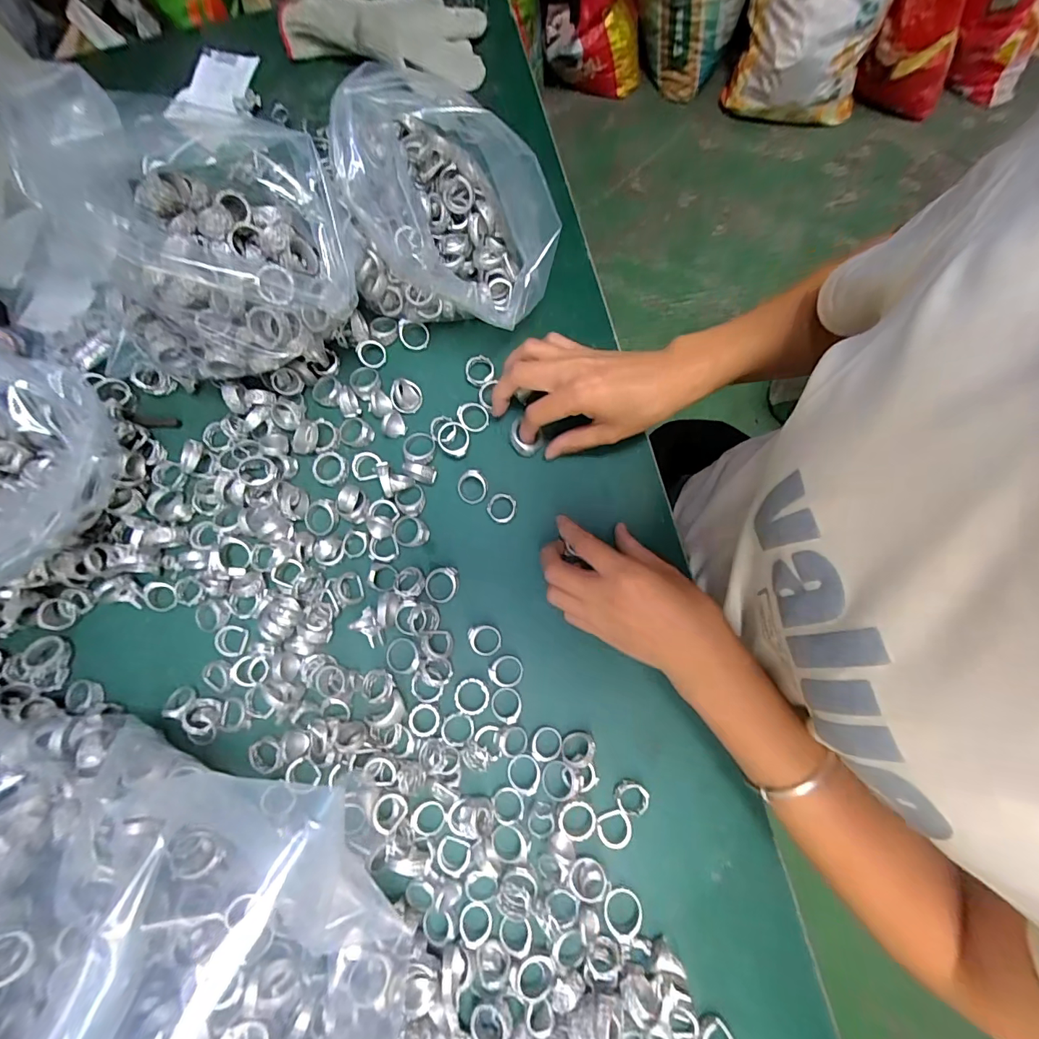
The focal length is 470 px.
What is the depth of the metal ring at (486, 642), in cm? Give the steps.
Edges: (468, 639), (501, 639)
Actual span: about 2.5 cm
Span in the image = 501 - 468 = 33 px
Distance = focal length * actual span / span in the image = 470 * 2.5 / 33 = 35.6 cm
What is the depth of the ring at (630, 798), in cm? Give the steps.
Edges: (631, 779), (631, 816)
Actual span: about 2.6 cm
Span in the image = 816 - 779 = 37 px
Distance = focal length * actual span / span in the image = 470 * 2.6 / 37 = 33.0 cm
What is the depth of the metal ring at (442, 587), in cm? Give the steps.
Edges: (442, 566), (442, 603)
Actual span: about 2.8 cm
Span in the image = 603 - 566 = 37 px
Distance = focal length * actual span / span in the image = 470 * 2.8 / 37 = 35.6 cm
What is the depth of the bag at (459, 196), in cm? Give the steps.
Edges: (444, 81), (444, 318)
Actual span: about 17.6 cm
Span in the image = 318 - 81 = 237 px
Distance = focal length * actual span / span in the image = 470 * 17.6 / 237 = 34.9 cm
